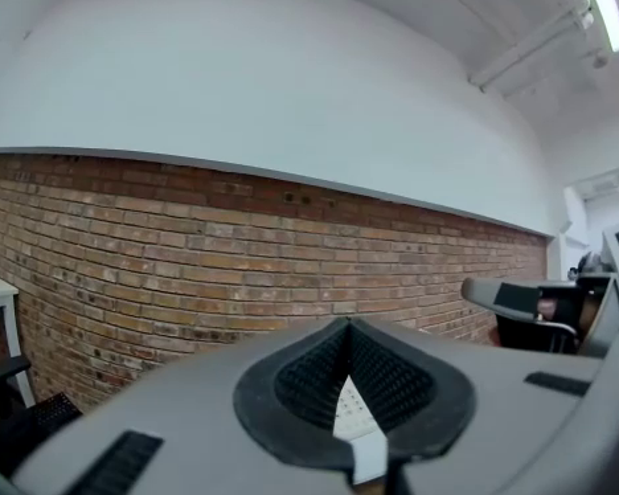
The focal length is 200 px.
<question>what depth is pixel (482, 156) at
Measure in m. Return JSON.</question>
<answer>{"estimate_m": 1.035}</answer>
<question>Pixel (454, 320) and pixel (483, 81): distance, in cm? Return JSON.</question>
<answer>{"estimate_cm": 226.0}</answer>
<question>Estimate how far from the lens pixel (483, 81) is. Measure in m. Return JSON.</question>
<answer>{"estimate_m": 1.090}</answer>
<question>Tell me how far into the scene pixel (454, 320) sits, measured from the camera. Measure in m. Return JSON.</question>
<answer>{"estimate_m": 1.058}</answer>
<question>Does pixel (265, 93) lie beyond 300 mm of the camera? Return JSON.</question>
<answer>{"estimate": true}</answer>
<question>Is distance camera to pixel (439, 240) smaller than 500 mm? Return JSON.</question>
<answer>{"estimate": false}</answer>
